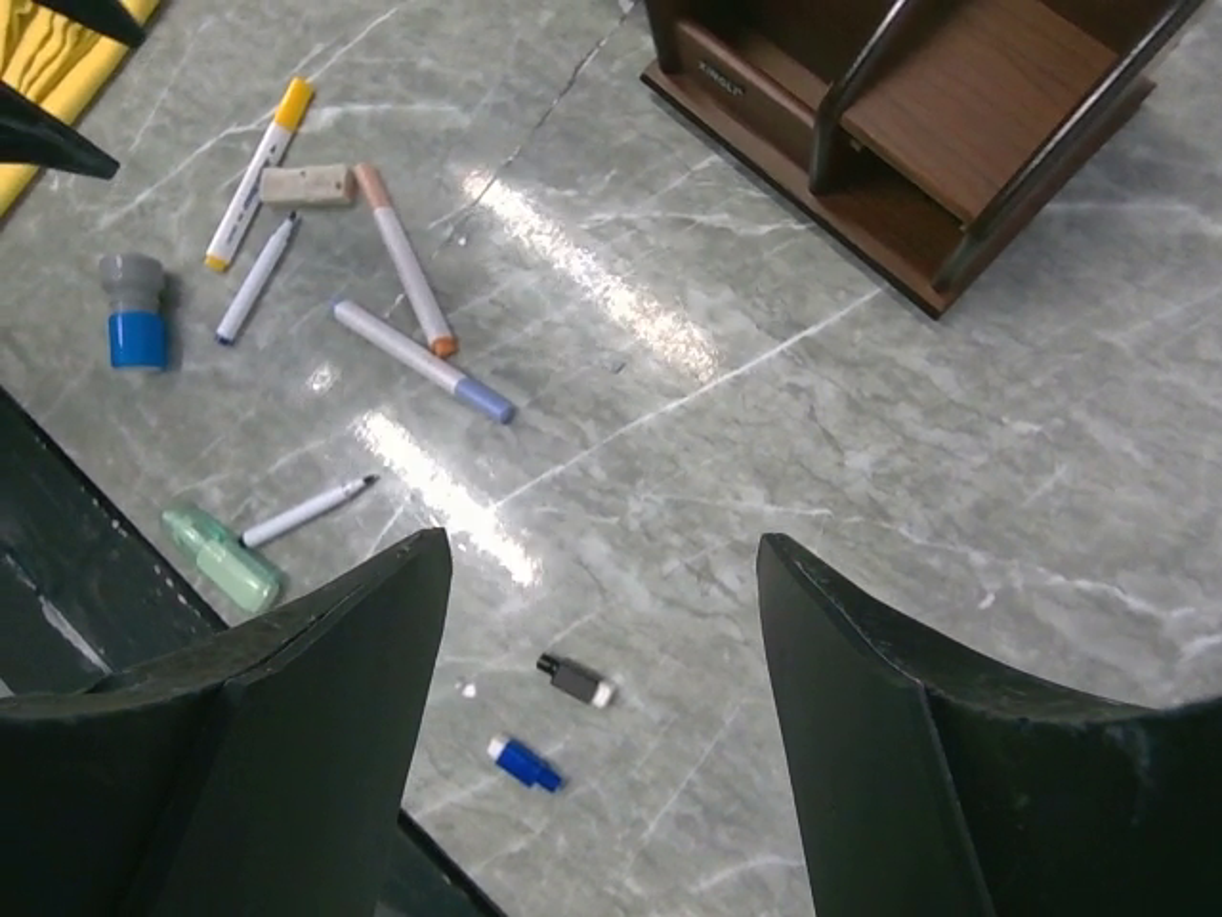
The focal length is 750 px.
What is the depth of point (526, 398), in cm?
40.6
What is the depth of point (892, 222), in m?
0.359
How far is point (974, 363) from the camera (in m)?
0.364
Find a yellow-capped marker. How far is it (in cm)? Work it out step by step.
Location: (291, 109)
Endpoints: (212, 268), (306, 81)
Apparent size = √((306 - 212)² + (268 - 81)²) = 209 px
Real size ≈ 12.5 cm
Depth = focal length × real size / apparent size = 750 × 12.5 / 209 = 44.9 cm
